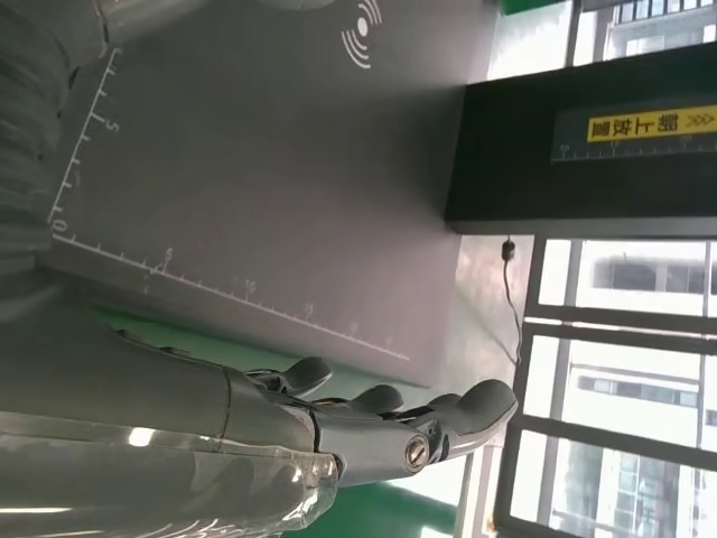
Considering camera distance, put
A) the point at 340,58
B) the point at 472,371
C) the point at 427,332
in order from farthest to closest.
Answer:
the point at 472,371 → the point at 427,332 → the point at 340,58

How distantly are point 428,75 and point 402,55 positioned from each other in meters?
0.04

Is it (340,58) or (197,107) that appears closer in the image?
(197,107)

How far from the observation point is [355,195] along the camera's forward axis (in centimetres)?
28.6

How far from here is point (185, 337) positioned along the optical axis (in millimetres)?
207

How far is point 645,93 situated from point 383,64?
181 mm

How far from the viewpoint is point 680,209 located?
289 mm

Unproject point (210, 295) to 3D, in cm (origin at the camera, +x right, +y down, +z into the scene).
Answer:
(-6.3, 1.1, 20.8)

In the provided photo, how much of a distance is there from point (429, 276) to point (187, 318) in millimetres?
202

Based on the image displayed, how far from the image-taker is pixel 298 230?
0.25m

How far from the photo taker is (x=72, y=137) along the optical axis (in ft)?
0.54

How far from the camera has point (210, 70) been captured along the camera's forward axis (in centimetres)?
20.6

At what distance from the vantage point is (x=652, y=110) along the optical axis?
0.31 metres

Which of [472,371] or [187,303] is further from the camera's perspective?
[472,371]

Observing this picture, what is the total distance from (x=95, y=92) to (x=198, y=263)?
0.235ft

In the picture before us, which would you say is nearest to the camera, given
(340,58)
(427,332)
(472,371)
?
(340,58)

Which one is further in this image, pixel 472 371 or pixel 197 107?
pixel 472 371

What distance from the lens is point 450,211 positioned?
37.6 cm

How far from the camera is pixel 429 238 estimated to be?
358mm

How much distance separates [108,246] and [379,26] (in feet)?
0.71

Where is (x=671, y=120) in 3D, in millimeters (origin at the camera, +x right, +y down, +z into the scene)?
(205, -97, 305)

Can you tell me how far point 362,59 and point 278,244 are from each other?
13.1 centimetres

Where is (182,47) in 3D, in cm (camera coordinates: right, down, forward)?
(-7.0, -8.8, 19.6)
